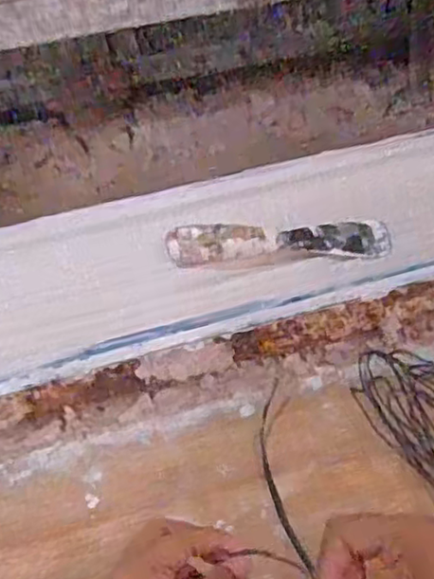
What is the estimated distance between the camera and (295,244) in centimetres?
53.5

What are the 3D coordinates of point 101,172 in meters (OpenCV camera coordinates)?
(-0.391, -0.388, 2.403)

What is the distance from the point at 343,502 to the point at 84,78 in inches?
82.97

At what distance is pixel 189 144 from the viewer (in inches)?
95.96

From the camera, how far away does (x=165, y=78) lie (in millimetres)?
2376

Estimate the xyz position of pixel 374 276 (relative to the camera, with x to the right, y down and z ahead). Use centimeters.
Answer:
(12.2, -0.8, 51.1)

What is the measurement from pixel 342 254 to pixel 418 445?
0.158 metres

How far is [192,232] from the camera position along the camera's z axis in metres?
0.542

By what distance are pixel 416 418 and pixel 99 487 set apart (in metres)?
0.237

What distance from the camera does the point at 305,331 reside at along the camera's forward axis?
53.0 centimetres

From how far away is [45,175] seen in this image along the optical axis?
2418 millimetres

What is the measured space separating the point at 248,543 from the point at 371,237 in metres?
0.259

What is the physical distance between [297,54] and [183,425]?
2126mm

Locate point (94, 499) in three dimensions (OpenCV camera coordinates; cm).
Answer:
(-8.7, 15.0, 46.2)

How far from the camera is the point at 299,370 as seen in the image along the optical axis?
20.55 inches

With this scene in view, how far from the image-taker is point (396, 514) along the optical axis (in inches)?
16.68

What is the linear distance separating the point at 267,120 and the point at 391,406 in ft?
6.815

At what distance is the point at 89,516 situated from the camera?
0.453m
